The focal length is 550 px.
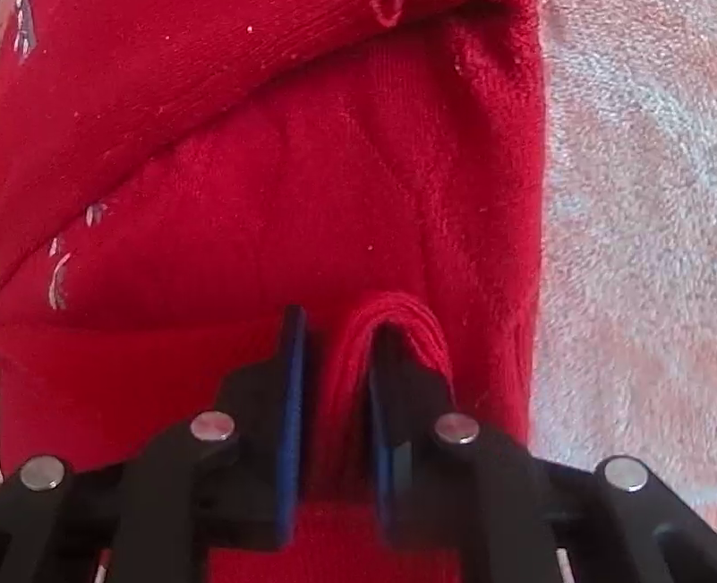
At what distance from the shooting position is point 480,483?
73mm

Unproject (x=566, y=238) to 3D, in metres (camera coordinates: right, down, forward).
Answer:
(0.041, -0.009, 0.102)

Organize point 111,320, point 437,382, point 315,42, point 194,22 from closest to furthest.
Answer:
point 437,382
point 315,42
point 194,22
point 111,320

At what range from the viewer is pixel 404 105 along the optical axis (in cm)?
12.0

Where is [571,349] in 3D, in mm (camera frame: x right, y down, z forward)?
(43, 13, 105)

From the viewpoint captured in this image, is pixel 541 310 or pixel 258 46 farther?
pixel 258 46

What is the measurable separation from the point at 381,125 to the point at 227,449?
8.2cm

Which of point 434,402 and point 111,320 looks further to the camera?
point 111,320

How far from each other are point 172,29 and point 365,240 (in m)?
0.099

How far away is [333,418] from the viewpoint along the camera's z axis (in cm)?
11.2

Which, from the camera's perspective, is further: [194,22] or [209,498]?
[194,22]

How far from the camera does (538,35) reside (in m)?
0.096

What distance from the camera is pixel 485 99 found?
0.102 meters

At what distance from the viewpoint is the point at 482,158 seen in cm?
10.7

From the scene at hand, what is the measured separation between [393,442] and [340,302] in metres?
0.059

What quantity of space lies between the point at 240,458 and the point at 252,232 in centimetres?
8.9

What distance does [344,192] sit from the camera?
0.440 ft

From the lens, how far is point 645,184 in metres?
0.091

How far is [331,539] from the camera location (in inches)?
5.53

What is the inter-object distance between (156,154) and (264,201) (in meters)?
0.057

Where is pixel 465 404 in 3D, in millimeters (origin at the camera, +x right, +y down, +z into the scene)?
(23, 25, 116)

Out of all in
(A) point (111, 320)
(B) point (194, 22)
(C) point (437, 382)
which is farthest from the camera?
(A) point (111, 320)

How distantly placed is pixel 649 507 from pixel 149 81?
0.178 metres
